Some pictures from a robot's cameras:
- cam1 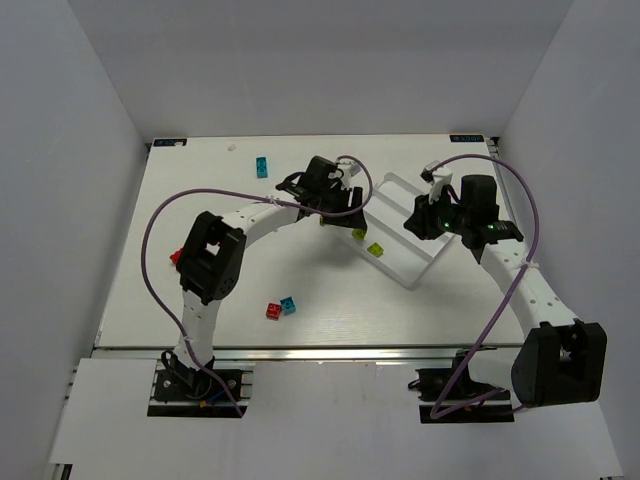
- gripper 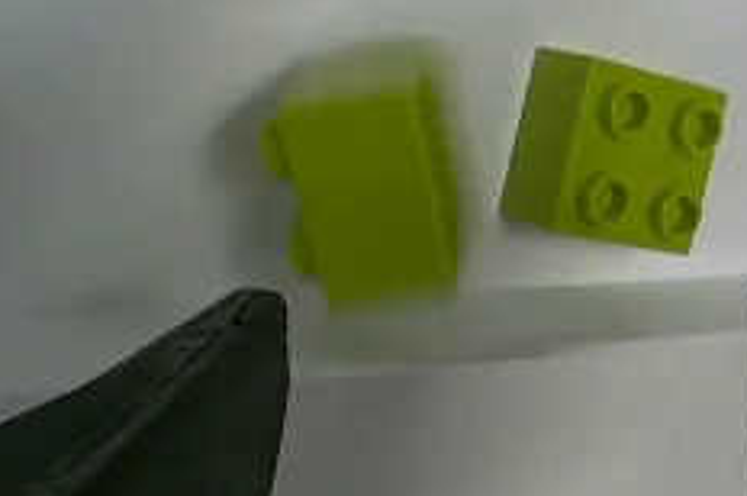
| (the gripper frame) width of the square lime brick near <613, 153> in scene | 36 millimeters |
